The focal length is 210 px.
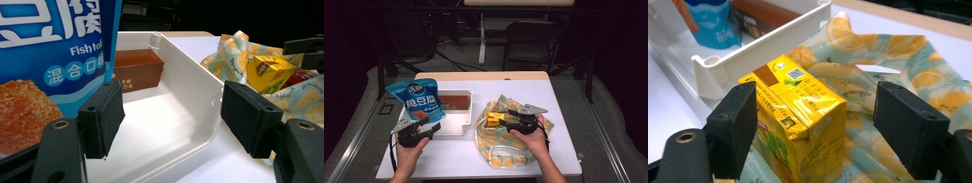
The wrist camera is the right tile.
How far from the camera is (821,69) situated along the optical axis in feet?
0.558

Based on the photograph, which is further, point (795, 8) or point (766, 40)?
point (795, 8)

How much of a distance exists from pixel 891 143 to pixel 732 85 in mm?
191

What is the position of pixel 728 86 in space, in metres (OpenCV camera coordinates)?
(-0.092, -0.006, 0.233)

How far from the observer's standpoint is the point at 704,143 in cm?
6.0

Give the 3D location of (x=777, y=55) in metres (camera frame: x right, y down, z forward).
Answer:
(-0.041, -0.046, 0.265)

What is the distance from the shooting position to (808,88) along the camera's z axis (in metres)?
0.126

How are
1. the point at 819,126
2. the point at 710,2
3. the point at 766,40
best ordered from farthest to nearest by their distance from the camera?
the point at 710,2 > the point at 766,40 > the point at 819,126

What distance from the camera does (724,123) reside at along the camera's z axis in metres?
0.065

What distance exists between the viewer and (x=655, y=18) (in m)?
0.365

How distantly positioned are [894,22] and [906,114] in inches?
14.18

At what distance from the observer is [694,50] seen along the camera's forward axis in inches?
14.66

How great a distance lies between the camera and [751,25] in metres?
0.359

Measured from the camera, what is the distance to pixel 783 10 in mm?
333

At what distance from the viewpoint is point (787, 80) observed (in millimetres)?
132

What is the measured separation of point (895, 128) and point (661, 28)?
17.89 inches

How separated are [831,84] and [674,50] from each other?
340 mm

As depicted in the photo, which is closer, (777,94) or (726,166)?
(726,166)

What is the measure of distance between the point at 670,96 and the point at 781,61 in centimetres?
23.3

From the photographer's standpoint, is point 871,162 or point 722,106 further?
point 871,162

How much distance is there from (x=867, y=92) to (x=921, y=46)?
6.0 centimetres

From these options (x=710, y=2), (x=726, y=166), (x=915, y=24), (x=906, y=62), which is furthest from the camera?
(x=915, y=24)

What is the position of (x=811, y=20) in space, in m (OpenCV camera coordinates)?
(0.001, -0.095, 0.276)
